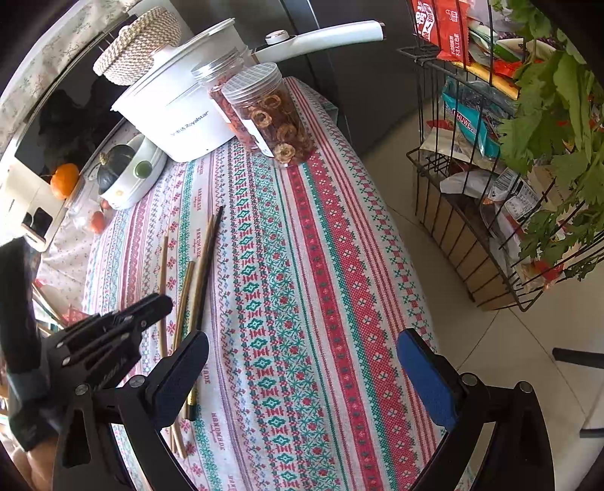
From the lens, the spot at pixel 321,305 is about 18.8 cm away.
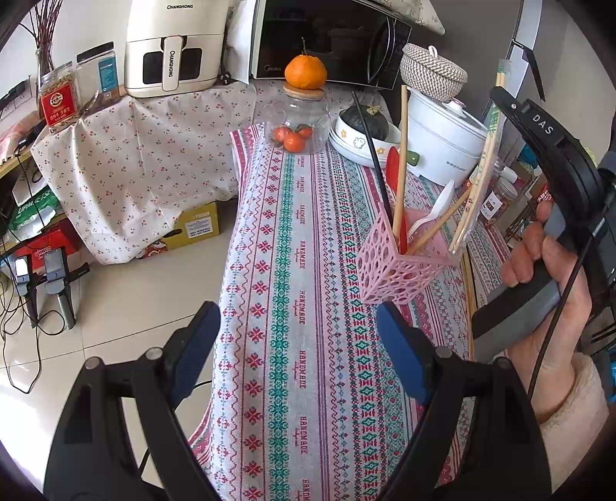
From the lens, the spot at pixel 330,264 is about 30.3 cm away.
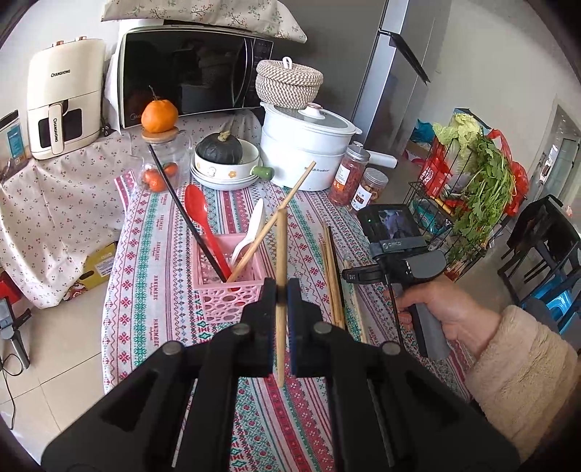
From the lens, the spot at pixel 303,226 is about 46.1 cm away.
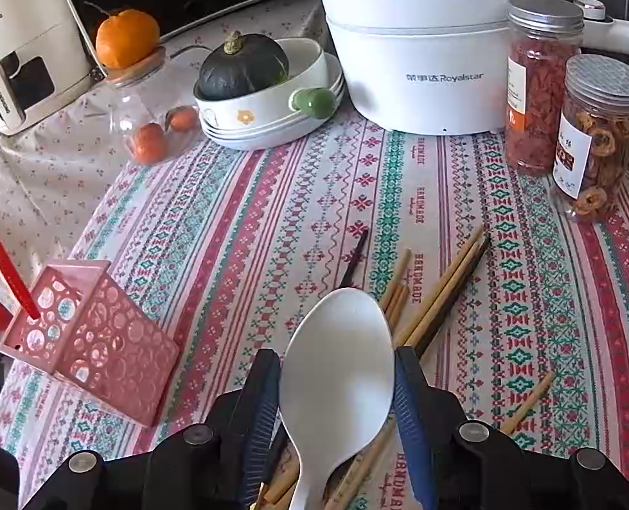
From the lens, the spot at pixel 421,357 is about 23.0 cm away.
